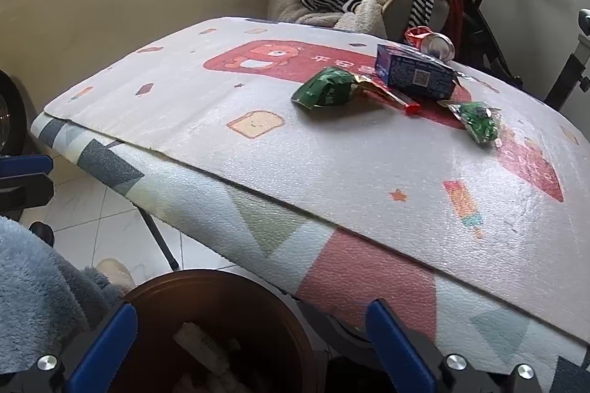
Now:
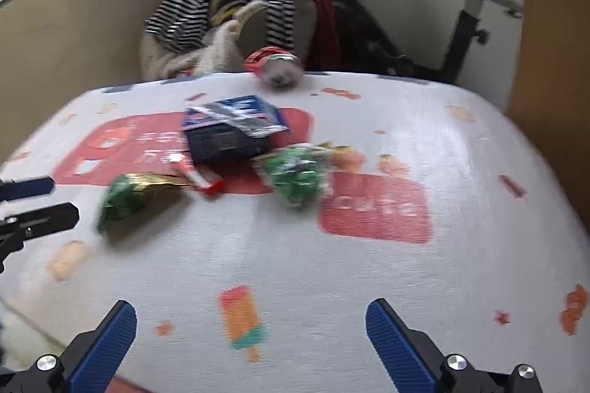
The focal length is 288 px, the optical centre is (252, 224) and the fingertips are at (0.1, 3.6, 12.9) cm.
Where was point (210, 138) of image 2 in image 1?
[411, 71]
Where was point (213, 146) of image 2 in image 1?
[410, 78]
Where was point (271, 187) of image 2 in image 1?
[461, 123]
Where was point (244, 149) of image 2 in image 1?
[432, 91]
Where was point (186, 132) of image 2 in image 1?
[395, 58]
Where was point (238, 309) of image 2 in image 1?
[459, 196]
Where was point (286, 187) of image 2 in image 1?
[476, 125]
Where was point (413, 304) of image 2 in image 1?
[561, 236]
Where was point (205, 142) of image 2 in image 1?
[406, 72]
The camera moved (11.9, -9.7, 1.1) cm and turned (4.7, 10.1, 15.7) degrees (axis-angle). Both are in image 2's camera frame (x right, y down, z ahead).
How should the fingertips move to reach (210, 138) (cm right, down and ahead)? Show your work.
Same point in image 1: (411, 71)
Lens distortion: too large to triangulate
Estimated depth: about 27.2 cm
Right of the camera: about -4.1 cm
Down from the camera: about -8.4 cm
From the fingertips = (right, down, depth) - fingertips = (-4.1, -8.4, 27.2) - (0.1, 3.6, 12.9) = (-4.2, -12.0, 14.3) cm
Would closing now pinch that exact spot? no
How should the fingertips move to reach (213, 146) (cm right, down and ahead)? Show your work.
Same point in image 1: (410, 78)
Lens distortion: too large to triangulate
Estimated depth: about 27.8 cm
Right of the camera: about -3.8 cm
Down from the camera: about -7.7 cm
From the fingertips = (right, down, depth) - fingertips = (-3.8, -7.7, 27.8) - (0.1, 3.6, 12.9) = (-3.9, -11.3, 14.9) cm
Would closing now pinch that exact spot? no
